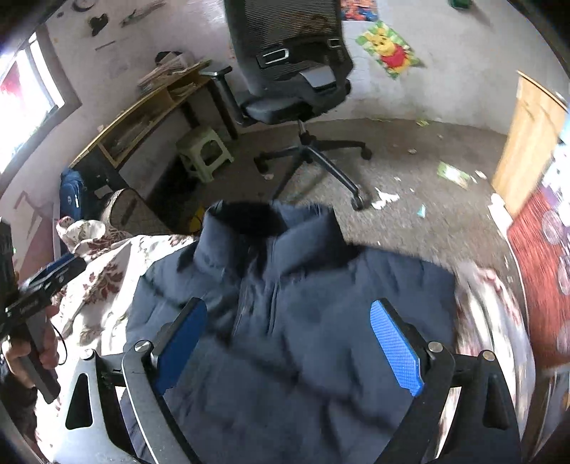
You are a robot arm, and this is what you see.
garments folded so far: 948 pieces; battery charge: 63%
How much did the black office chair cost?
I can't tell the chair's price from a photo.
depth of point [184, 326]
3.4 inches
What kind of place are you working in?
I'm in a cluttered room with a desk and an office chair.
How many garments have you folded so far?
I have folded 948 pieces so far.
How far does the bedspread @ [103, 286] lie from the point of view of this shot?
15.5 inches
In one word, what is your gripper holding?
Nothing
whether point [240, 141] is farther from the viewer than point [219, 70]
Write 1 for yes and 0 for no.
1
